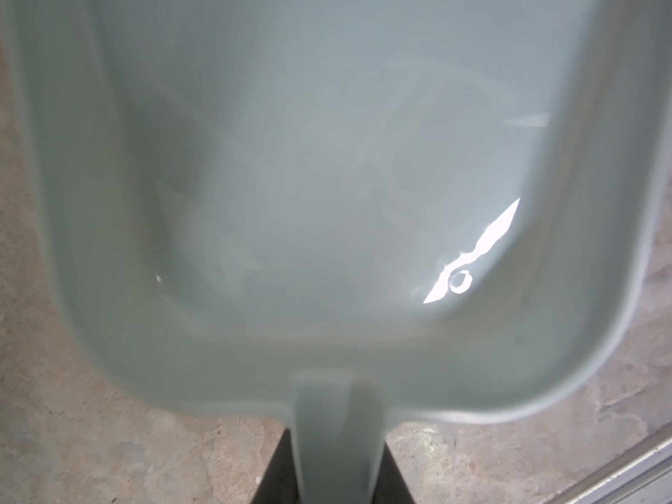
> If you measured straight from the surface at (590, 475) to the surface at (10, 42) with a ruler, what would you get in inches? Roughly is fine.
11 inches
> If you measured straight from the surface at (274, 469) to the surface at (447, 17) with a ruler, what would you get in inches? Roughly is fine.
4 inches
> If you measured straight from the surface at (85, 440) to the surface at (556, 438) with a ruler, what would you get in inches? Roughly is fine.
9 inches
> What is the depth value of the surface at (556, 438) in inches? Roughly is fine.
5 inches
